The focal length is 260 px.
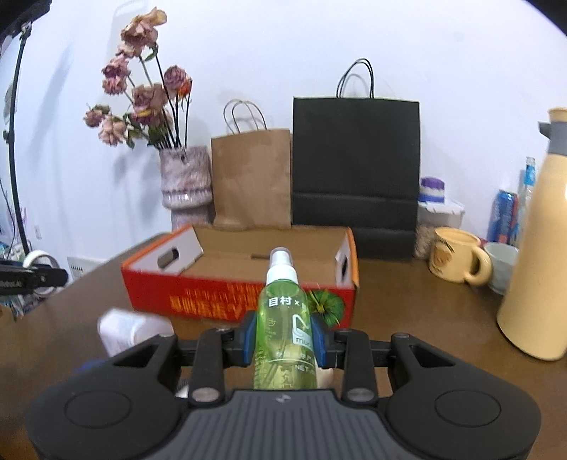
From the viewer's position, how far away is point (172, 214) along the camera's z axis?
633mm

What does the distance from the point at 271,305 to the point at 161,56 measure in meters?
0.861

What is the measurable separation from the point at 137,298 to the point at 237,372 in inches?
8.24

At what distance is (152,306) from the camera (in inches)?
13.86

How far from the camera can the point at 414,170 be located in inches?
17.53

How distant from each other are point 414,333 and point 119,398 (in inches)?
13.10

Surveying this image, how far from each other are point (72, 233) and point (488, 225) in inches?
63.13

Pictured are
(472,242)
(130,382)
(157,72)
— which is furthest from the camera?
(157,72)

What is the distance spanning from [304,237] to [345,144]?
0.201 meters

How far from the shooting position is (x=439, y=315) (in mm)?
329

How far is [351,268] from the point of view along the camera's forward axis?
336mm

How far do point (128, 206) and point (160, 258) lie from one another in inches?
20.27

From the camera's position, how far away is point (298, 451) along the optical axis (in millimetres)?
39

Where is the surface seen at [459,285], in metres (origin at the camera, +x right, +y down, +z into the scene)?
(0.318, 0.055, 0.402)

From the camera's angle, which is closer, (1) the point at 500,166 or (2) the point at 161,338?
(2) the point at 161,338

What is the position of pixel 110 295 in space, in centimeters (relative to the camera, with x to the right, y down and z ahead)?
(-31.8, 7.3, 40.1)

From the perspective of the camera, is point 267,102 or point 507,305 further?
point 267,102

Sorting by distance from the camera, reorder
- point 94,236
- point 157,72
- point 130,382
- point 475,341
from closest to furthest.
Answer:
point 130,382, point 475,341, point 157,72, point 94,236

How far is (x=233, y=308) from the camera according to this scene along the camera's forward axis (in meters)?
0.319

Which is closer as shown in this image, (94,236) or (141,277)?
(141,277)

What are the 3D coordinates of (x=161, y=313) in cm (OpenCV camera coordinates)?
(-18.3, 8.6, 35.5)

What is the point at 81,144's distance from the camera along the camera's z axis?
76.5cm

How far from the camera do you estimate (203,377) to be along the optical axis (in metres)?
0.064
